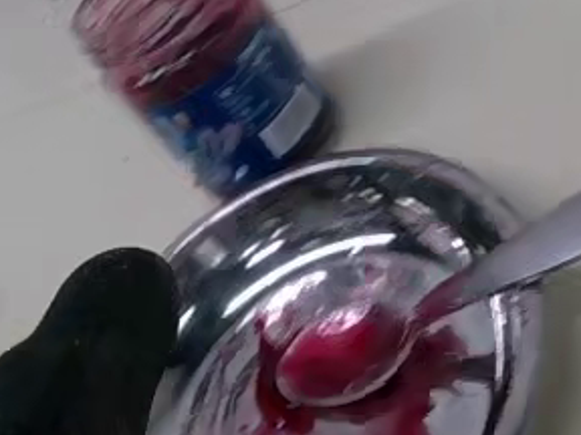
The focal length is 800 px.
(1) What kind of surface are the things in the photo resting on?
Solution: A plain, pale, off-white surface
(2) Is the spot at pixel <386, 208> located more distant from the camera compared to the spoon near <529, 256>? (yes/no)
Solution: Yes.
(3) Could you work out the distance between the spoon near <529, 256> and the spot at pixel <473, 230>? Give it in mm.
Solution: 25 mm.
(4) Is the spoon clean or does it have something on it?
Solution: The spoon is coated with a dark red, jam-like substance.
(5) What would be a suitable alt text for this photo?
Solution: A metal spoon rests in a shiny bowl smeared with red jam, beside a jar with a blue label.
